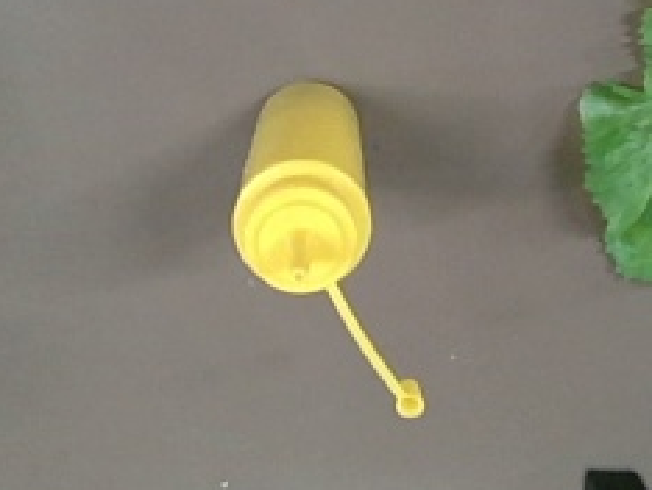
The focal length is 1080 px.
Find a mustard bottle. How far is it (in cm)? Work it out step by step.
Location: (299, 187)
Endpoints: (254, 272), (369, 246)
Size in pixels = √((369 - 254)² + (272 - 246)²) = 118 px
True size ≈ 3.9 cm
Distance from the camera = focal length · true size / size in pixels = 1080 · 3.9 / 118 = 35.7 cm
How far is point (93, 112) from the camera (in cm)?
49.9
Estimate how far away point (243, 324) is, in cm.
52.6
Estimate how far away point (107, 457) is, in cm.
54.4
